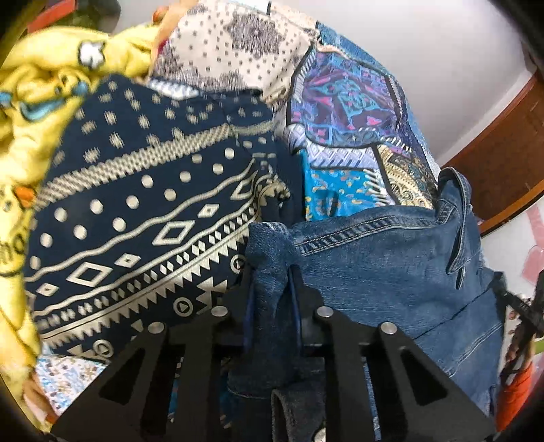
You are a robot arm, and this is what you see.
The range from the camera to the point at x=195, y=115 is 16.4cm.
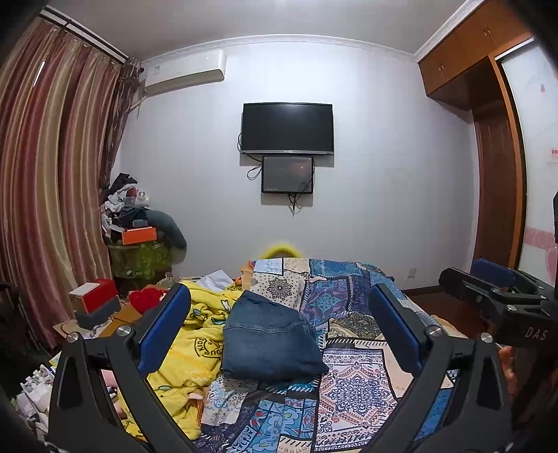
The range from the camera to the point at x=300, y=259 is 104.0cm.
